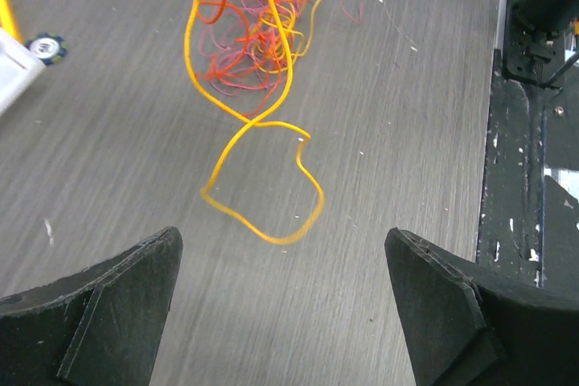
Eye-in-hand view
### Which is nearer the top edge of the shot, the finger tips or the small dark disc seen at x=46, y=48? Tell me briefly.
The small dark disc seen at x=46, y=48 is nearer the top of the shot than the finger tips.

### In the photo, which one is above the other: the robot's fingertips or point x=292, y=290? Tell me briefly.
In the photo, the robot's fingertips are above point x=292, y=290.

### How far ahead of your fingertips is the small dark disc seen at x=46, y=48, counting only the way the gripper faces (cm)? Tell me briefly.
26.4 cm or so.

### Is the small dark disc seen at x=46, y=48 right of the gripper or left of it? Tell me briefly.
Left, judging by the image.

